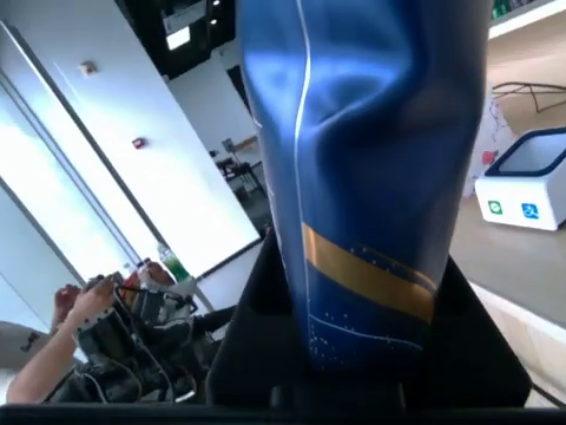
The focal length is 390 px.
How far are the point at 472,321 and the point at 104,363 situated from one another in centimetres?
57.5

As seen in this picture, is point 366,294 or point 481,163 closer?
point 366,294

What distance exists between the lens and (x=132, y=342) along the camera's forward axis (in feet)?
1.834

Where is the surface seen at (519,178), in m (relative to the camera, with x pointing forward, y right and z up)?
(0.374, 0.244, 0.035)

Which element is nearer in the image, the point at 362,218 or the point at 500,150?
the point at 362,218

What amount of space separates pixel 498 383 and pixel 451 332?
0.48 inches

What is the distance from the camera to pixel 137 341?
560mm

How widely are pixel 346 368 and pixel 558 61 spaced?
82.9 centimetres

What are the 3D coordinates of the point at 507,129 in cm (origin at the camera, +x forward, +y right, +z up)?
(53.1, 32.9, 12.2)

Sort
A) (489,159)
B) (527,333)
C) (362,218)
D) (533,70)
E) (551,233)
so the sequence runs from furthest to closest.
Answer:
1. (533,70)
2. (489,159)
3. (551,233)
4. (527,333)
5. (362,218)

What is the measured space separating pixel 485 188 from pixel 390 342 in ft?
1.348

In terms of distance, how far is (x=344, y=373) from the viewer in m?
0.066

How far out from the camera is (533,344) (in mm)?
308

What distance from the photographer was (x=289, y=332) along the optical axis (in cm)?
7.4

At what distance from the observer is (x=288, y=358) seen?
7.0cm

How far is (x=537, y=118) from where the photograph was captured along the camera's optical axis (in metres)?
0.639

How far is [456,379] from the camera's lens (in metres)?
0.064

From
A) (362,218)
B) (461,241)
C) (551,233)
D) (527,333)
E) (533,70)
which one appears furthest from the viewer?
(533,70)

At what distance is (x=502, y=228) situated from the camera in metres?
0.412

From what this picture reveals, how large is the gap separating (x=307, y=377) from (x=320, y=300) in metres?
0.016

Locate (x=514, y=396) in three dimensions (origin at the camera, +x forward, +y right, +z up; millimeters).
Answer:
(60, 39, -31)

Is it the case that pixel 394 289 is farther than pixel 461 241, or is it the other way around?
pixel 461 241
